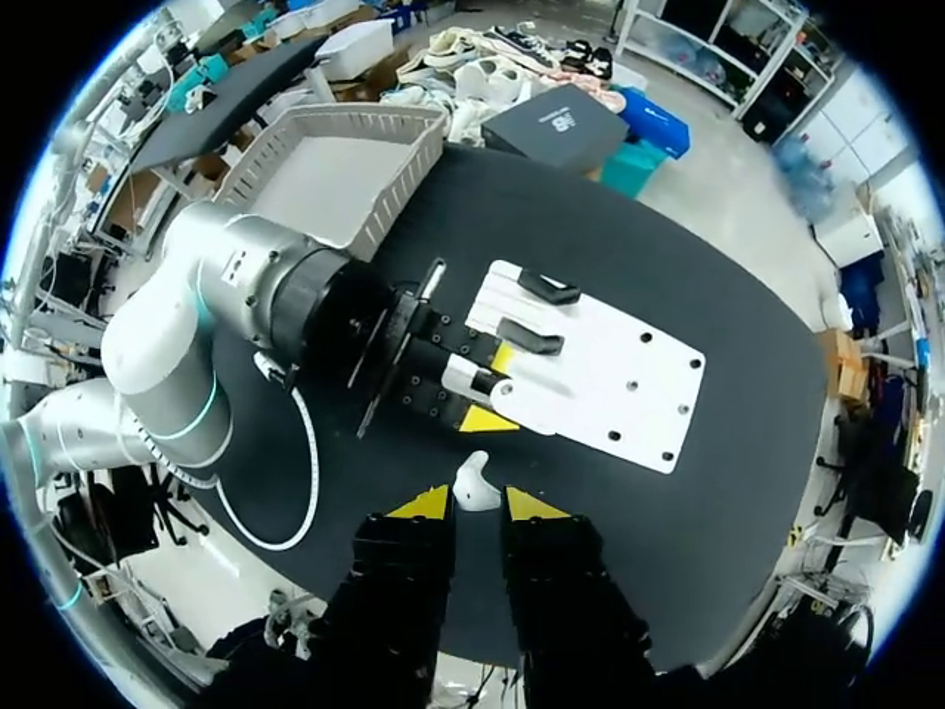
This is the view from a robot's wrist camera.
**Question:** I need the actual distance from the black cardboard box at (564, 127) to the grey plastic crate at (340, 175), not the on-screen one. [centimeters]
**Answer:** around 49.2 cm

